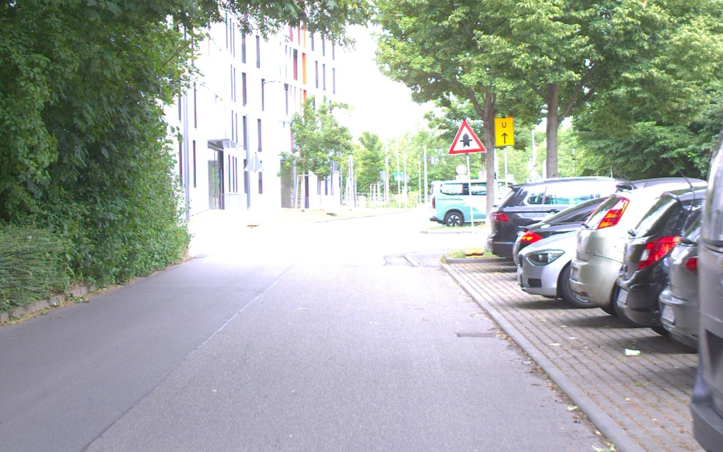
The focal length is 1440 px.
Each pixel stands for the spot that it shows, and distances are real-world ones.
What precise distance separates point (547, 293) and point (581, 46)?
12.0 meters

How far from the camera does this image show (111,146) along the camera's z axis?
74.7 ft

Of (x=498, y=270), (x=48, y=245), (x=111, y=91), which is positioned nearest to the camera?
(x=48, y=245)

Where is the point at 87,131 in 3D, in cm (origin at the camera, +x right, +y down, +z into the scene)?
(-399, -137, 2102)

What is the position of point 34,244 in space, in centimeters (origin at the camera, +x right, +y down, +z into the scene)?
(-386, 22, 1701)

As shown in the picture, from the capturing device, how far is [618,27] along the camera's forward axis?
95.9ft

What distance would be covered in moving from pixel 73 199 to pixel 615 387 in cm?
1205

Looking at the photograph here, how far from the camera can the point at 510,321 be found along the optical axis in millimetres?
16597

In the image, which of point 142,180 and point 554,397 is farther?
point 142,180

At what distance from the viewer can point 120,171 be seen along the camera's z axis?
889 inches

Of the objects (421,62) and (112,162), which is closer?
(112,162)

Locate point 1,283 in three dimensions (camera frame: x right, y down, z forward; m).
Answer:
(-4.06, 0.64, 16.24)

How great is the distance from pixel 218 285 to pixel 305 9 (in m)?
6.04

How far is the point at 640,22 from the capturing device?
28.8 metres

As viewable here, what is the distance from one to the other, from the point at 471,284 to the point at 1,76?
988 centimetres

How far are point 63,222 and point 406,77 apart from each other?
31.3 metres

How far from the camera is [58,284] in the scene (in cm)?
1798

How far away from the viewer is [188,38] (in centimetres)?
2295

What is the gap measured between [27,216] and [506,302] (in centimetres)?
671

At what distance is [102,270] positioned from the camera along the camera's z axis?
21619 mm

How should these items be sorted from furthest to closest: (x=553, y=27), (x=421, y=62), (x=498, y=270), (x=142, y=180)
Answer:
(x=421, y=62) > (x=553, y=27) > (x=498, y=270) > (x=142, y=180)

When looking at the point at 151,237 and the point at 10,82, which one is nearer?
the point at 10,82

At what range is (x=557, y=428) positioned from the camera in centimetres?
947
